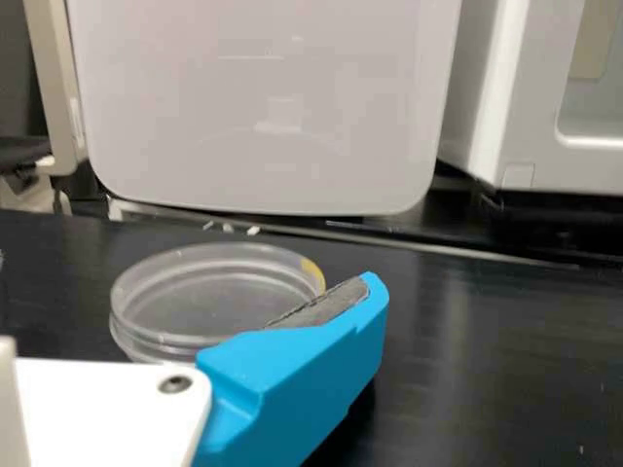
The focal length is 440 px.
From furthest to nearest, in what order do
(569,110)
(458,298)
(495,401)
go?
1. (569,110)
2. (458,298)
3. (495,401)

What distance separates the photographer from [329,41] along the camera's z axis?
294 millimetres

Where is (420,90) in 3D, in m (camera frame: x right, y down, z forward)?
(0.074, -0.097, 0.300)

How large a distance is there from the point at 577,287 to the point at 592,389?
0.088 meters

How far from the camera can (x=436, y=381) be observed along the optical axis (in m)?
0.161

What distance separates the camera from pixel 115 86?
0.313m

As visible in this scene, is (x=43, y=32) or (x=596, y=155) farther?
(x=43, y=32)

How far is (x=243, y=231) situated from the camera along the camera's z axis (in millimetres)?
355

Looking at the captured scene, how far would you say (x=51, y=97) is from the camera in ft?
1.400

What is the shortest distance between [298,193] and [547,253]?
0.184 m

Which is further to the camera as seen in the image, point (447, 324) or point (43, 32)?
point (43, 32)

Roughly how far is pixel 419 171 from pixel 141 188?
0.214 m

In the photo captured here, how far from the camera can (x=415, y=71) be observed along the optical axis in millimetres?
295

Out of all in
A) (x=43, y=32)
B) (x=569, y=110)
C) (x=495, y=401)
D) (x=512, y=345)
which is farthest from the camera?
(x=569, y=110)

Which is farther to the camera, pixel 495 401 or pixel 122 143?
pixel 122 143

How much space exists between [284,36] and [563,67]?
176 millimetres

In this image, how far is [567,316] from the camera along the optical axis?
0.681 feet

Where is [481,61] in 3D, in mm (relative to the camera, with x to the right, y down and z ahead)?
(121, -122, 315)

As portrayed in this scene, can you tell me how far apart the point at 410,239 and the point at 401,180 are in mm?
46

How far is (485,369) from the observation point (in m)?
0.170

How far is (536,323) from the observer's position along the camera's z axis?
201 mm

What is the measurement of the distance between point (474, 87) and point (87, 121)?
28.6 cm

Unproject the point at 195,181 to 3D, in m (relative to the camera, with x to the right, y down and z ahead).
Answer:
(-0.090, -0.040, 0.341)
